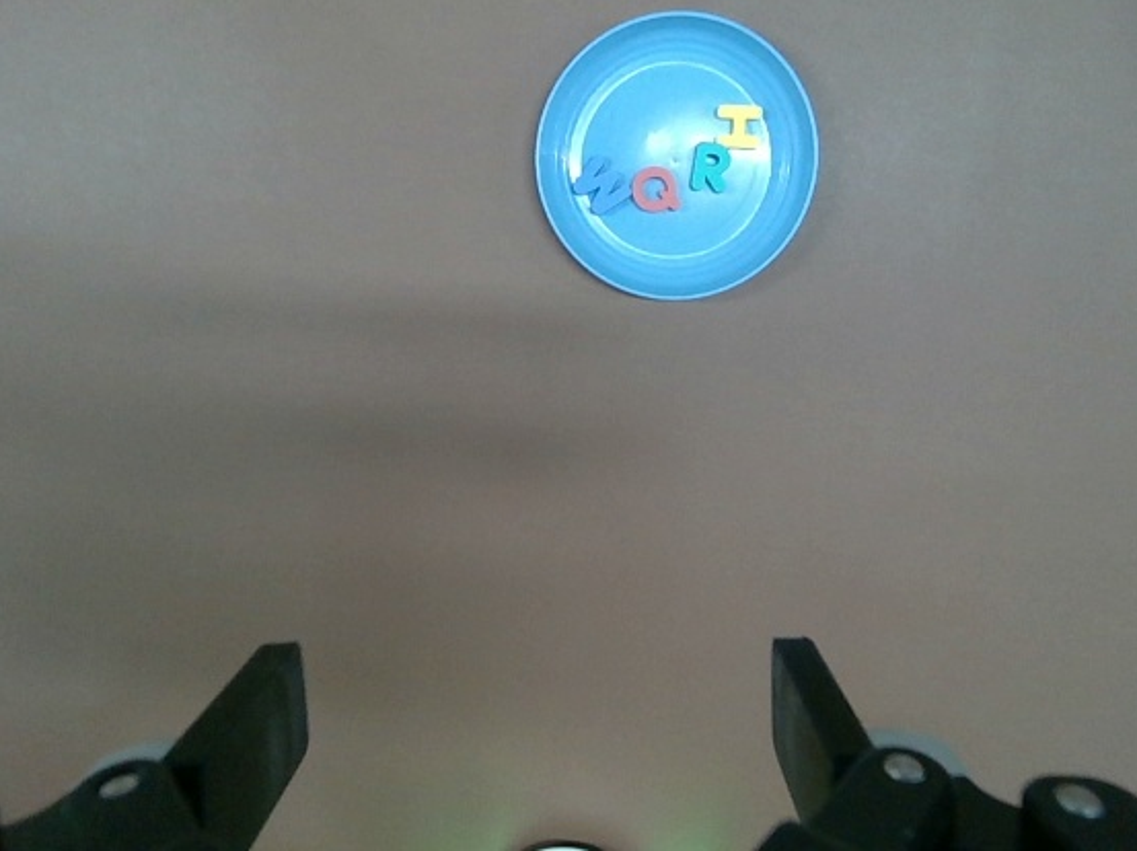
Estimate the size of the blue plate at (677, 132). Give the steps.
Real size ~ 19.7 cm
Edges: (576, 257), (778, 55)
Size in the image = sqrt((778 - 576)**2 + (257 - 55)**2) = 286 px
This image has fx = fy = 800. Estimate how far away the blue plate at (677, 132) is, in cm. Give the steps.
Depth = focal length * real size / size in the image = 800 * 19.7 / 286 = 55.1 cm
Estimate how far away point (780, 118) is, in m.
0.56
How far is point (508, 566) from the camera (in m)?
0.65
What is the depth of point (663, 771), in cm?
67.0
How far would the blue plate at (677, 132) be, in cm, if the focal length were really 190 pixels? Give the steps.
Depth = focal length * real size / size in the image = 190 * 19.7 / 286 = 13.1 cm
